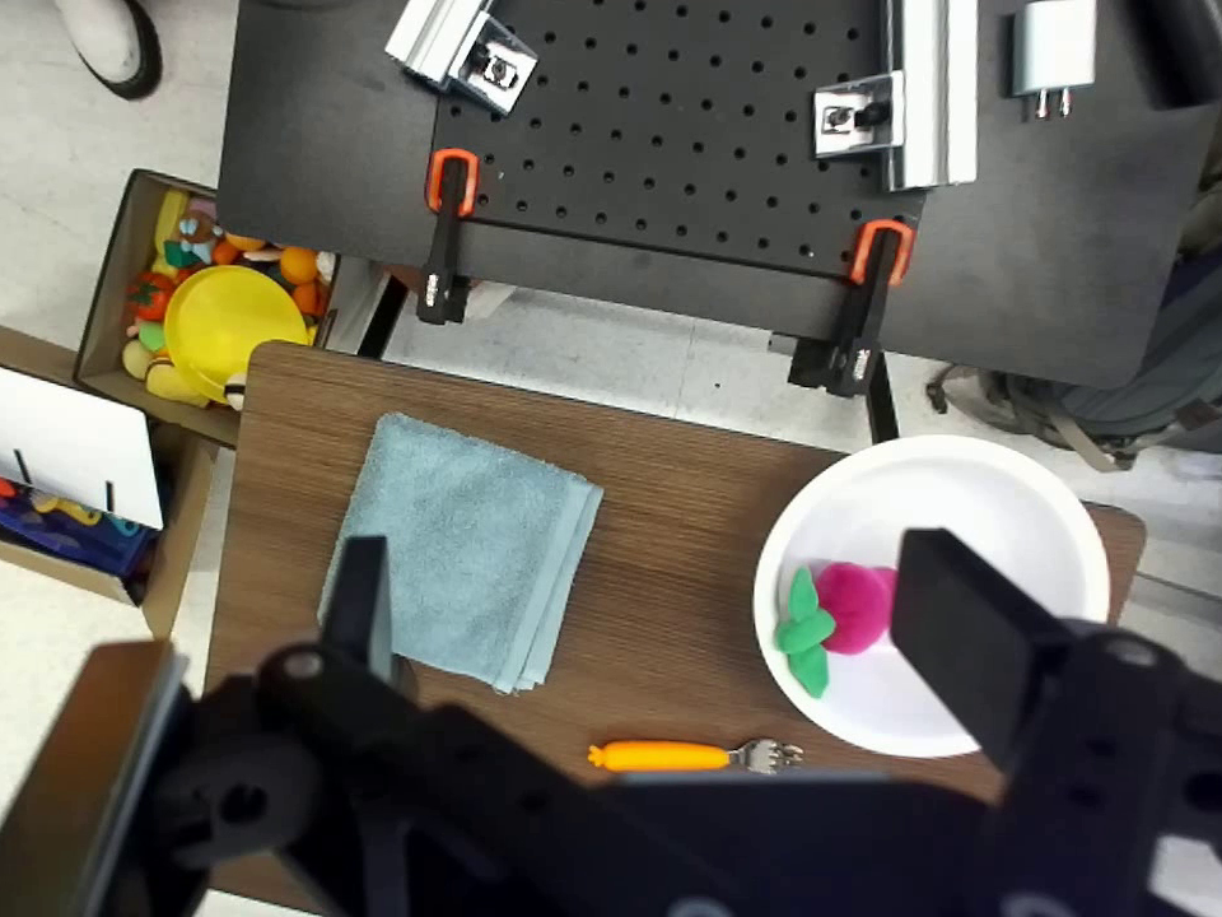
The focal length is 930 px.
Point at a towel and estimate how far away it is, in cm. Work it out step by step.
Pixel: (481, 513)
Edges: (345, 517), (568, 591)
Size in pixels = √((568 − 345)² + (591 − 517)²) = 235 px
True size ≈ 16.6 cm
Depth = focal length × true size ÷ size in pixels = 930 × 16.6 ÷ 235 = 65.7 cm
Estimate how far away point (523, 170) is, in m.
0.602
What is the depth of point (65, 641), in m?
1.481
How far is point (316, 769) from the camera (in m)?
0.106
